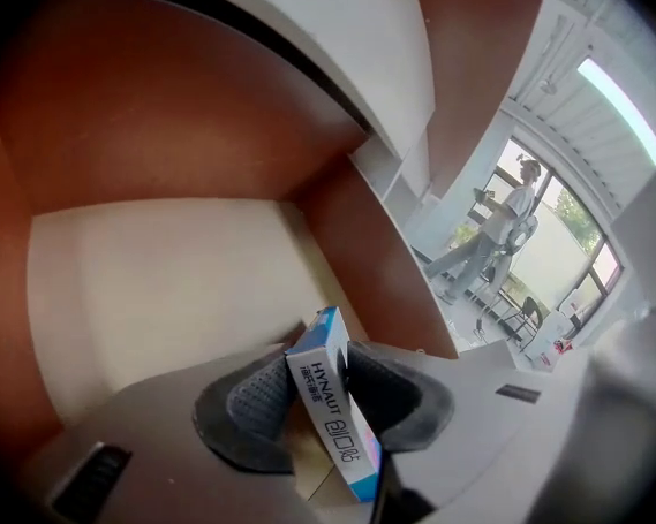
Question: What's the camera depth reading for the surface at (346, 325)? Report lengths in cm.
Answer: Around 19.1 centimetres.

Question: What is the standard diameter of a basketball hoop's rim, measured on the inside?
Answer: 18 inches (about 45.7 cm)

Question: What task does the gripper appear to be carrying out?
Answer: Picking up or placing an item

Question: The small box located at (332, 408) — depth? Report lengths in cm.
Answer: 8.0 centimetres, roughly.

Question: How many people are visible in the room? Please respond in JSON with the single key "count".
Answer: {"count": 1}

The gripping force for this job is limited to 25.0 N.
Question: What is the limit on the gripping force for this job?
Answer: The gripping force is limited to 25.0 N.

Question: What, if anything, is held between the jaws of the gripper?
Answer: A white and blue HYNAUT box

